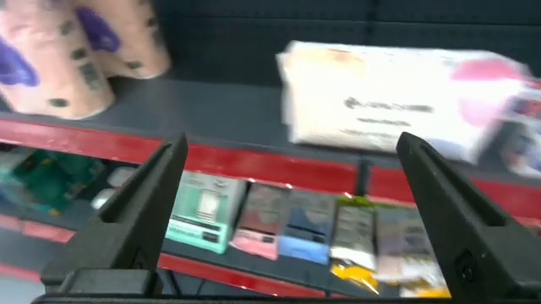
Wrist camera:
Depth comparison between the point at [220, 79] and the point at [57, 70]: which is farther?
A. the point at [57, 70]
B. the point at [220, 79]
B.
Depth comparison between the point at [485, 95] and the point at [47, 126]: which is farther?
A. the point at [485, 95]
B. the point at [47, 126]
B.
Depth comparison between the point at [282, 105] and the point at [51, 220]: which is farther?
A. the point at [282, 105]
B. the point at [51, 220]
B.
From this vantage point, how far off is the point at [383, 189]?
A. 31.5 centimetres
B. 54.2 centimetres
A.
